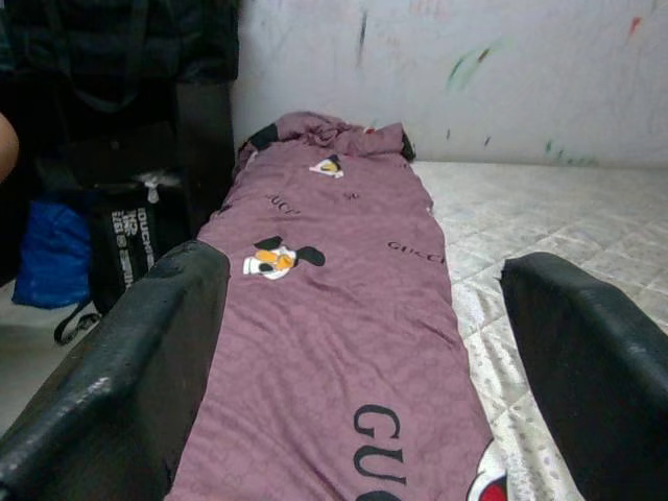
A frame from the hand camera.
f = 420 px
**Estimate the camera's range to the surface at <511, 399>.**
460 mm.

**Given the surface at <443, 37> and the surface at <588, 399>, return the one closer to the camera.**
The surface at <588, 399>.

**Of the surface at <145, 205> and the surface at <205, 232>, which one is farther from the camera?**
The surface at <145, 205>.

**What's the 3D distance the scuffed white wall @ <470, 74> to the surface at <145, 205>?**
1010 mm.

